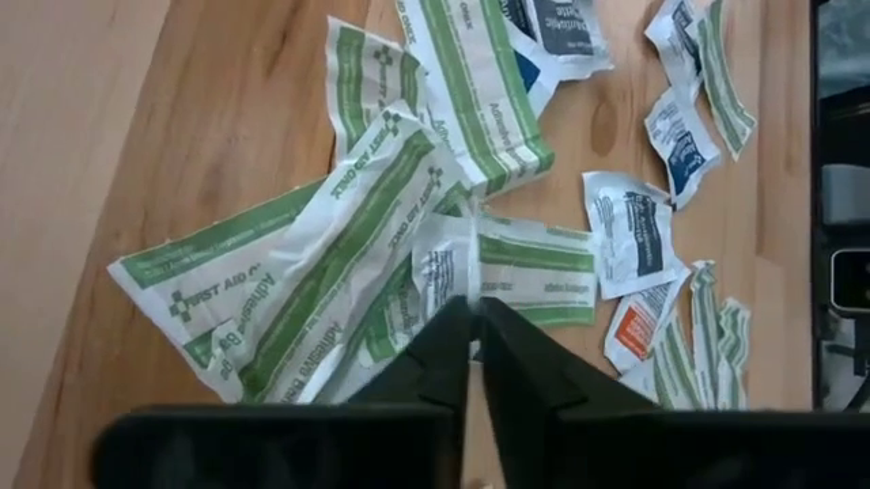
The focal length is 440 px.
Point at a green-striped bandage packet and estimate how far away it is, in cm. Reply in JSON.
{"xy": [481, 116], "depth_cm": 13.9}
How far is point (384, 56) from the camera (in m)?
0.121
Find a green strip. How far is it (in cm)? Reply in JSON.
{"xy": [155, 265], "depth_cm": 9.0}
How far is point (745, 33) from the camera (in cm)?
28.0
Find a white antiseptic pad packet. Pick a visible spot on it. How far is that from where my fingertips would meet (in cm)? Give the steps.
Where the fingertips would meet: pixel (478, 324), depth: about 11.0 cm
White antiseptic pad packet: pixel (630, 212), depth: about 18.5 cm
Ahead = object depth - fingertip depth = 18.5 - 11.0 = 7.5 cm
Right of the fingertips: about 7.1 cm
Down from the fingertips: about -3.4 cm
Total distance = sqrt(ahead^2 + right^2 + down^2) = sqrt(7.5^2 + 7.1^2 + (-3.4)^2) = 10.9 cm
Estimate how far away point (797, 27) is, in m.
0.341
